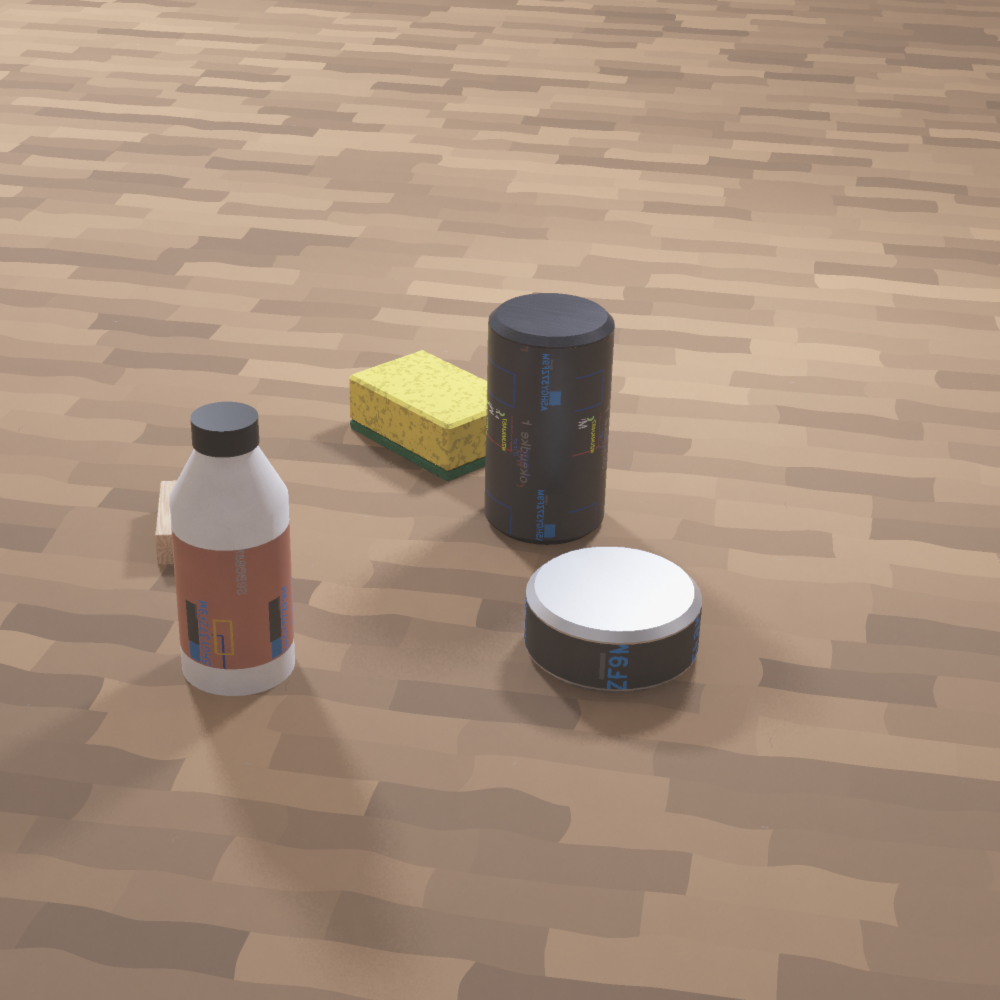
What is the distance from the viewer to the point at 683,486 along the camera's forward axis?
40.67 inches

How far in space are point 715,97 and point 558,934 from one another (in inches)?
46.02

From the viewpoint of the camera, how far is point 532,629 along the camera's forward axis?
33.88 inches

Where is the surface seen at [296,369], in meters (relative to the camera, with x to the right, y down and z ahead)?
(-0.131, -0.084, 1.161)

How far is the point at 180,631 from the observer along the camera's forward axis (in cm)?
84.4

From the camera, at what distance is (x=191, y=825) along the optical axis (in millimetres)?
760

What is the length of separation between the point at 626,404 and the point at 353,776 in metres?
0.41

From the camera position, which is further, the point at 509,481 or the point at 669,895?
the point at 509,481

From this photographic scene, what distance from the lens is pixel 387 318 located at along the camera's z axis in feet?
4.06

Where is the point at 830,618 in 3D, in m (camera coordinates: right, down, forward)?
(0.167, 0.060, 0.913)

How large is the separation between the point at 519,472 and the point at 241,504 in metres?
0.20

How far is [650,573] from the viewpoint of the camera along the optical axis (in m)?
0.88

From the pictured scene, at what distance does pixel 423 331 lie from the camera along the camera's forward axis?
1.22 metres

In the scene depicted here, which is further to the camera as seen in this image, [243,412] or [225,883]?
[243,412]

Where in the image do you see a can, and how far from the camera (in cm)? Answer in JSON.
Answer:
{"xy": [547, 417], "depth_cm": 93.0}

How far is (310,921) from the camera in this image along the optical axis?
71.0cm

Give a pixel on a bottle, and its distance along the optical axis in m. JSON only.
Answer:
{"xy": [232, 557], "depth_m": 0.807}

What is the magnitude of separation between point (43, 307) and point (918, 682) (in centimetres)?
67.4

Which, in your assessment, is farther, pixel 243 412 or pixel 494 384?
pixel 494 384
